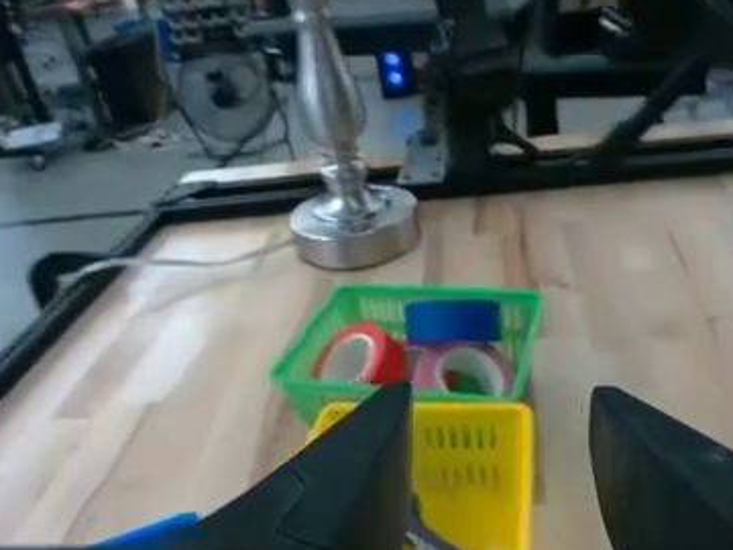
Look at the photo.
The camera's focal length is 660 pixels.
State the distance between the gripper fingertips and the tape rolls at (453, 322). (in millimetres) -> 288mm
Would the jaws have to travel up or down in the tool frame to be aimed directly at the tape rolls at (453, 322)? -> down
